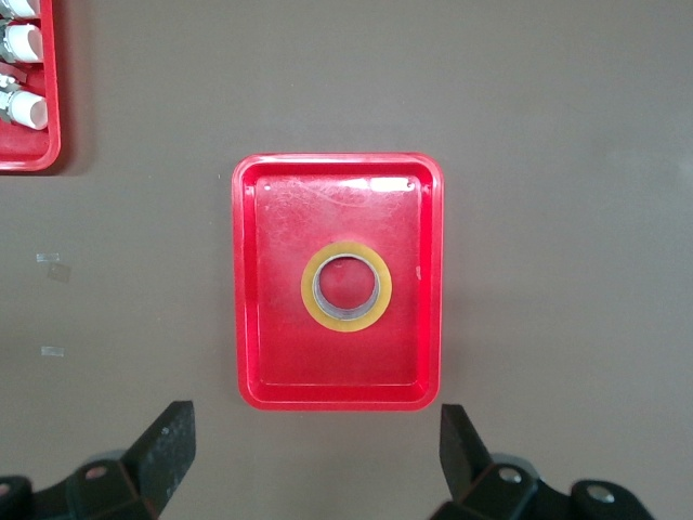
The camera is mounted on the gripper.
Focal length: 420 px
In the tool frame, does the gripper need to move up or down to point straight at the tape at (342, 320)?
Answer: You'd move down.
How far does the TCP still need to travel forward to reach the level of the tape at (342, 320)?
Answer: 34.9 centimeters more.
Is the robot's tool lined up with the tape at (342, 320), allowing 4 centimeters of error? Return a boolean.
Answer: false
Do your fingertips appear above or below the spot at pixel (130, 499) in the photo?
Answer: In the photo, the fingertips are above the spot at pixel (130, 499).
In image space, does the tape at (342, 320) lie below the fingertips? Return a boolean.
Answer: False.
